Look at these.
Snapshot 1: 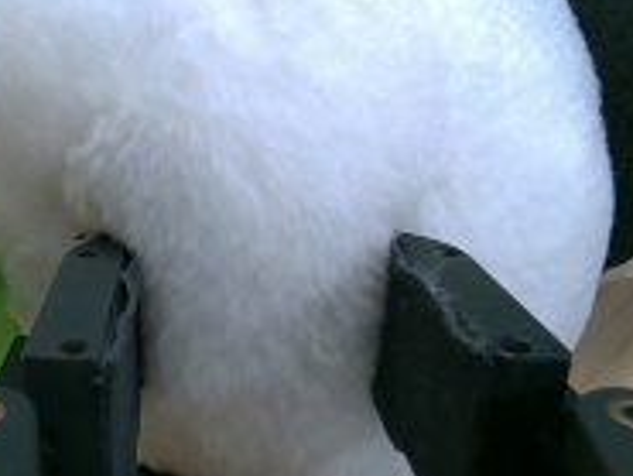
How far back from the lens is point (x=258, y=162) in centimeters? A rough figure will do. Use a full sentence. The distance from the camera to point (x=258, y=162) is 9cm.
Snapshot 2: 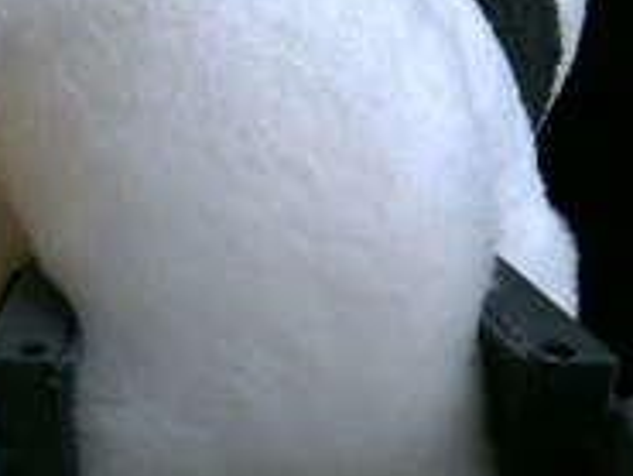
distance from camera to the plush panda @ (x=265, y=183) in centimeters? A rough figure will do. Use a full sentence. The distance from the camera to the plush panda @ (x=265, y=183) is 8cm.
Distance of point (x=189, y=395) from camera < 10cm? Yes
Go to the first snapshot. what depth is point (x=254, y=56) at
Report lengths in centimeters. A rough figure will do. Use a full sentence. Point (x=254, y=56) lies at roughly 9cm from the camera.
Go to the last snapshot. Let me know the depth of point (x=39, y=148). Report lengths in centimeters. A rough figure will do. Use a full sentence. Seen from the camera, point (x=39, y=148) lies at a depth of 8cm.
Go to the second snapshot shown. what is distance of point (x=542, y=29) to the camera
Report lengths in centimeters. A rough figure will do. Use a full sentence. Along the camera's viewing axis, point (x=542, y=29) is 14cm out.
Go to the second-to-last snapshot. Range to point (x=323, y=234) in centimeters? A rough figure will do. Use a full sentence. The distance between the lens and point (x=323, y=234) is 9cm.
